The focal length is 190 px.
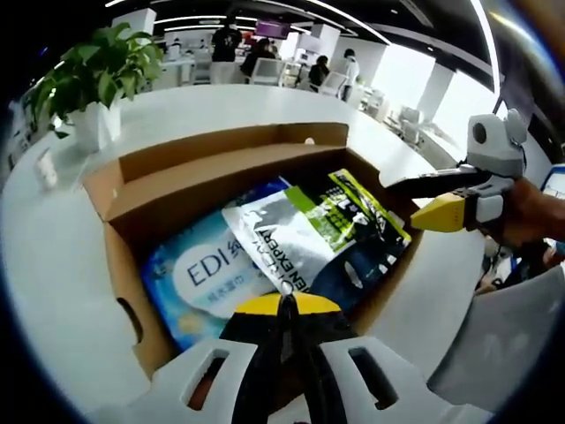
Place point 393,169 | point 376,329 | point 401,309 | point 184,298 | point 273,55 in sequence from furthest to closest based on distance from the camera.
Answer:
point 273,55, point 393,169, point 401,309, point 376,329, point 184,298

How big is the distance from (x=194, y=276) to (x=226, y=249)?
0.036 m

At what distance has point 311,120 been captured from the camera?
552 millimetres

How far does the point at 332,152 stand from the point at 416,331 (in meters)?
0.275

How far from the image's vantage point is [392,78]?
3.657m

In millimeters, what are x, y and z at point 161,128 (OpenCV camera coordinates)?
(-311, -203, 349)

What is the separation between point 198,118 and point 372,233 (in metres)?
0.479

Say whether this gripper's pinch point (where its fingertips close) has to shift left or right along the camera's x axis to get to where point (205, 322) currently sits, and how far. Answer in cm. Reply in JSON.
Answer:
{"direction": "left", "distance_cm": 6.1}

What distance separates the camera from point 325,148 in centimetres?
23.1

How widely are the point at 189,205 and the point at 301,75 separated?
4159 mm

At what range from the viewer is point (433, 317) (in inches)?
7.34

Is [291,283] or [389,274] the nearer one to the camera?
[291,283]

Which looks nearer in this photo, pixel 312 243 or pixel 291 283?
pixel 291 283

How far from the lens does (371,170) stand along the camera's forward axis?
228 millimetres

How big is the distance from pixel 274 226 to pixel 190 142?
20.5cm

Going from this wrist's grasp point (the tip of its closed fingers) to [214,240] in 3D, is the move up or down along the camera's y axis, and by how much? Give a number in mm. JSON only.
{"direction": "up", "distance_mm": 26}

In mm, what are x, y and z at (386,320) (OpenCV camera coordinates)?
(121, 135, 180)

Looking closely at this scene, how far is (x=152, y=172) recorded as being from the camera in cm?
21.7

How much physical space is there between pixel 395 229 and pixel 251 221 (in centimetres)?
15.0

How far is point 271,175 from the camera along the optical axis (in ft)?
0.614

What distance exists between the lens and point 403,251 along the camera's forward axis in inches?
6.60

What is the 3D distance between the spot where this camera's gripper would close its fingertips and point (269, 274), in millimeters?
13

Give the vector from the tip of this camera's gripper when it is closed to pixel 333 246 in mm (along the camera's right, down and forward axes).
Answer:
(39, -22, 24)

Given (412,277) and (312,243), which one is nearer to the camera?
(312,243)

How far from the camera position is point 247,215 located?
0.154 m

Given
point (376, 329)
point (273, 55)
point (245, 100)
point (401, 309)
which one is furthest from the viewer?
point (273, 55)

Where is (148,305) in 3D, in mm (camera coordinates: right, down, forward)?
(-105, 70, 98)
